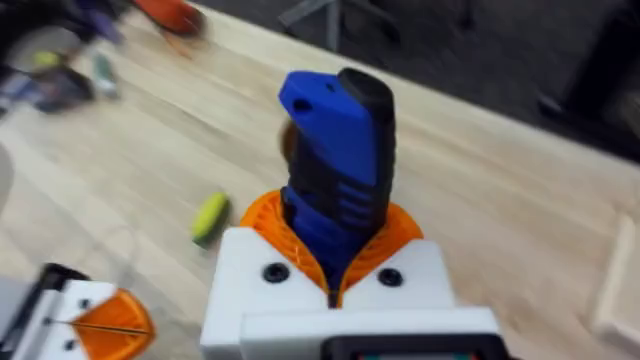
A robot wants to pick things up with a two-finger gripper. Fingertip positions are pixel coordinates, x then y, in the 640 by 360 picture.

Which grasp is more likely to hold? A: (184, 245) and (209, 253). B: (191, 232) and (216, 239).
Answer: B

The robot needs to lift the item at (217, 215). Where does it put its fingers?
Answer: [[199, 210], [231, 221]]

